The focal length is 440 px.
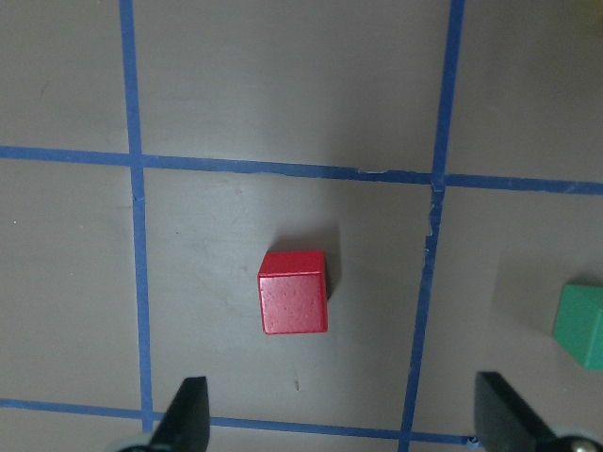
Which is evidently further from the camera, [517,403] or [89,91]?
[89,91]

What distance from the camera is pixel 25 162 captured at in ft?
1.156

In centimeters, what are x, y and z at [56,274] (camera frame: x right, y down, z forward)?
(-21.4, 4.0, 37.7)

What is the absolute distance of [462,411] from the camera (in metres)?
0.396

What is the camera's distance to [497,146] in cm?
33.4

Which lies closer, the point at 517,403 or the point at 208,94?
the point at 517,403

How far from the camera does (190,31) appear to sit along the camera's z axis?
0.322 m

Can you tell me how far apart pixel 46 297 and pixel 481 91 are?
397 millimetres

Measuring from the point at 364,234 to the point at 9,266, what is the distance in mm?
306

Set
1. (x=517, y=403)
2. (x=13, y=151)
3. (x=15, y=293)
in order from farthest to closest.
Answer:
(x=15, y=293), (x=13, y=151), (x=517, y=403)

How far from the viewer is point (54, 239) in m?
0.369

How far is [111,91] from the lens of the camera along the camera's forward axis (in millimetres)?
335

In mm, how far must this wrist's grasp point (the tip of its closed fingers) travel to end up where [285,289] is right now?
160

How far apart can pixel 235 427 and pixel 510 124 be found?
1.165 ft

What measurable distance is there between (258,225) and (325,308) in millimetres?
89

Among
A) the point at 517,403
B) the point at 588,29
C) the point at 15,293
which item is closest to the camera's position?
the point at 517,403

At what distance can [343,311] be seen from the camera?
0.376 metres

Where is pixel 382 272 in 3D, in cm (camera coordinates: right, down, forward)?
(6.6, 3.7, 36.5)

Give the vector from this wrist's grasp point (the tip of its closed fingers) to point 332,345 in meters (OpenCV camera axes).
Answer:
(0.012, 0.046, 0.224)

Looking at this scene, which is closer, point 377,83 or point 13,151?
point 377,83

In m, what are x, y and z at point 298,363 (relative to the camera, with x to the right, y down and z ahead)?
(-0.005, 0.121, 0.391)

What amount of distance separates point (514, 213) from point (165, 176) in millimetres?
280

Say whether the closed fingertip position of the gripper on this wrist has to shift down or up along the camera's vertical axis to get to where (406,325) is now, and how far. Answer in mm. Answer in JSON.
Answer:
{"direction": "down", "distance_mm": 27}

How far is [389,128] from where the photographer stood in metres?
0.334

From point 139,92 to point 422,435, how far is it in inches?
15.14

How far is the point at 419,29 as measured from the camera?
12.41 inches

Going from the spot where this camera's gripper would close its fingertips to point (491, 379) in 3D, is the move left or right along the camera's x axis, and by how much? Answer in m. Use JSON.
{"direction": "right", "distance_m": 0.046}
